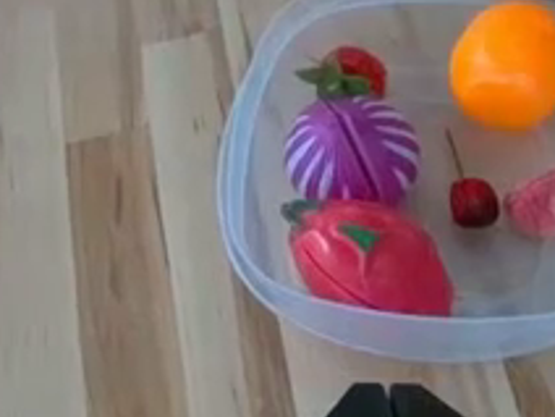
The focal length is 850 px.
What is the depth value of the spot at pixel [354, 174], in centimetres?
It's 35.1 centimetres away.
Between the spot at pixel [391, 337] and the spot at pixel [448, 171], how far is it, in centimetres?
9.2 centimetres
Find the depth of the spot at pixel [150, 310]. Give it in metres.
Maybe 0.376 metres.
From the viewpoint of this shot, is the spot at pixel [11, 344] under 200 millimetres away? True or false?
false
